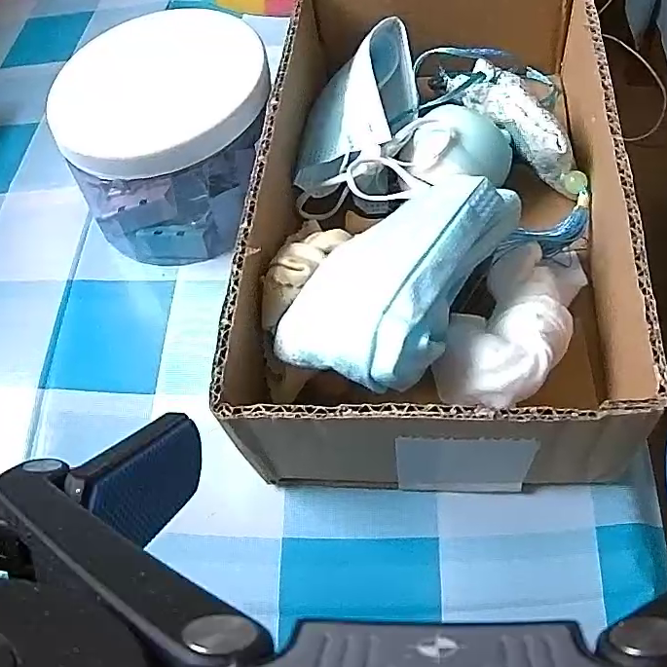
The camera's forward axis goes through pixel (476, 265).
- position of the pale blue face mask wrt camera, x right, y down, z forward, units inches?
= (-0.4, 0.4, 8.5)
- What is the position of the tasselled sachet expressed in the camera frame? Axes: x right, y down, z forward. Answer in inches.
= (1.5, -2.3, 11.7)
